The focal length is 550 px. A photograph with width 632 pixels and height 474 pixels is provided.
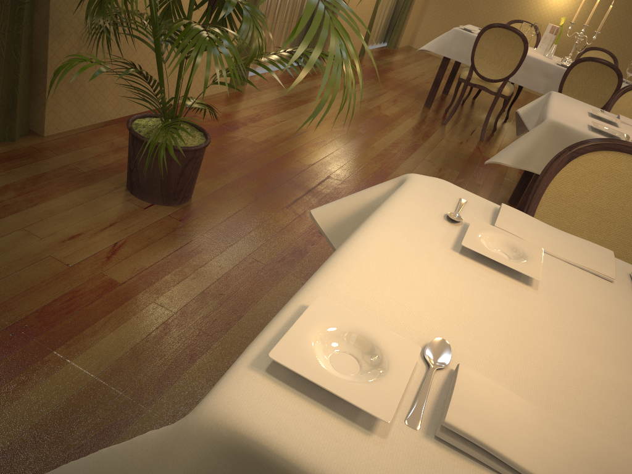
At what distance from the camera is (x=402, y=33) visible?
7945 millimetres

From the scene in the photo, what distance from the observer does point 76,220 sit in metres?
2.10

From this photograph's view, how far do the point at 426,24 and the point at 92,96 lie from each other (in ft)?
22.0

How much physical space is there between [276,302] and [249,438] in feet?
4.79

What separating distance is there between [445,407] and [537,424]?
123 millimetres

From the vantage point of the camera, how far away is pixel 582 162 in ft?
5.15

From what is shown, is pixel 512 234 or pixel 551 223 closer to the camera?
pixel 512 234

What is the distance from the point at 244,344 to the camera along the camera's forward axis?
5.87 ft

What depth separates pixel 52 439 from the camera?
1319mm

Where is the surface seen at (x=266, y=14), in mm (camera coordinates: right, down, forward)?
(-398, -1781, 4381)

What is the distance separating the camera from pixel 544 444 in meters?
0.66

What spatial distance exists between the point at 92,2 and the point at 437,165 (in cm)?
257

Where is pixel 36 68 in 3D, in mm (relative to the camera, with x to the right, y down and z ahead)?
(-1256, -758, 2456)

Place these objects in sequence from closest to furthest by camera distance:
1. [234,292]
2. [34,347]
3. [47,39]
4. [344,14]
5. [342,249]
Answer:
[342,249], [34,347], [234,292], [47,39], [344,14]

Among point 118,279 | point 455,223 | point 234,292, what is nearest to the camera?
point 455,223

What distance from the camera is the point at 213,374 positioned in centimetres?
164

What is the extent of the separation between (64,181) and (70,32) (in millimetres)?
702

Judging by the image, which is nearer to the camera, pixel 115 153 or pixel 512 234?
pixel 512 234

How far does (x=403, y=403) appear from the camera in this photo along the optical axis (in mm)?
673

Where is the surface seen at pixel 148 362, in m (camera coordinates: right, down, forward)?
(-0.49, 0.37, 1.61)

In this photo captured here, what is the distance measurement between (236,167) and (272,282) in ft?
3.28

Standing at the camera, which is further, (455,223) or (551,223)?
(551,223)

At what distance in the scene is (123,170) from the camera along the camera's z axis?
2538 mm
